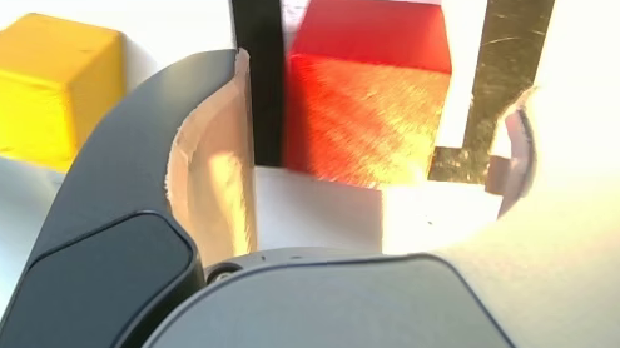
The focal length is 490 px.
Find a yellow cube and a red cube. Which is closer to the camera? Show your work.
Yellow cube: pixel (44, 85), depth ≈ 15.3 cm
Red cube: pixel (372, 94), depth ≈ 11.7 cm
Compare the depths: 11.7 < 15.3
Answer: red cube
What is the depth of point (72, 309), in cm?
6.3
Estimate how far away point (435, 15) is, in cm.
14.1
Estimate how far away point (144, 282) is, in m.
0.065
